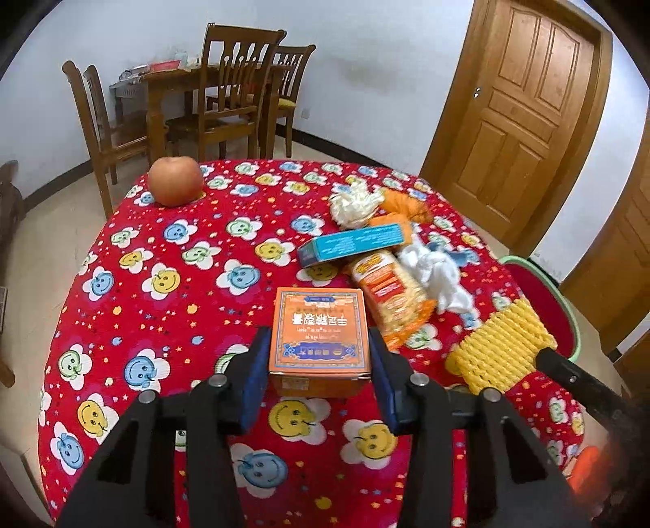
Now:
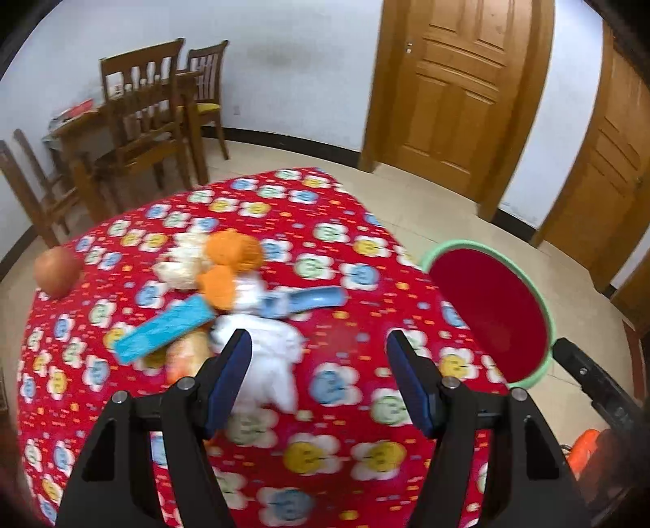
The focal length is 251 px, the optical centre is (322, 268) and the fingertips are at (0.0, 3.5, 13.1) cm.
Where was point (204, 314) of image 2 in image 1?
[401, 238]
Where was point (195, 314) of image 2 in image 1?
[395, 235]
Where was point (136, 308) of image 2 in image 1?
[293, 232]
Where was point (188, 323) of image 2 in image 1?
[390, 240]
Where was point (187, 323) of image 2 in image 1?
[389, 241]
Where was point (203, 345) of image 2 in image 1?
[396, 261]
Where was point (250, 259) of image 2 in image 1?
[425, 214]
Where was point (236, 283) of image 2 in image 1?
[411, 229]
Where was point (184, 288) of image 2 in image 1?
[348, 226]
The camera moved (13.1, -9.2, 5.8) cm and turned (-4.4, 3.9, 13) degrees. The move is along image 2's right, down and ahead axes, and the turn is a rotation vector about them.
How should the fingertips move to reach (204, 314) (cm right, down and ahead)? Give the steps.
Match in image 1: (401, 238)
Lens distortion: too large to triangulate
Depth ≈ 16.4 cm
Right of the camera ≈ -8.4 cm
Down from the camera ≈ 3.3 cm
Offset = (right, down, depth) - fingertips = (-8.4, 3.3, 16.4) - (0.0, 3.5, 13.1) = (-8.4, -0.2, 3.3) cm
Would closing now pinch that exact spot? no
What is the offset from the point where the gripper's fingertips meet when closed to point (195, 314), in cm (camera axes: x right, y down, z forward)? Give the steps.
Match in image 1: (395, 235)
Lens distortion: too large to triangulate
Depth ≈ 16.2 cm
Right of the camera ≈ -9.2 cm
Down from the camera ≈ 3.3 cm
Offset = (right, down, depth) - fingertips = (-9.2, 3.3, 16.2) - (0.0, 3.5, 13.1) = (-9.2, -0.2, 3.1) cm
Would closing now pinch that exact spot? no
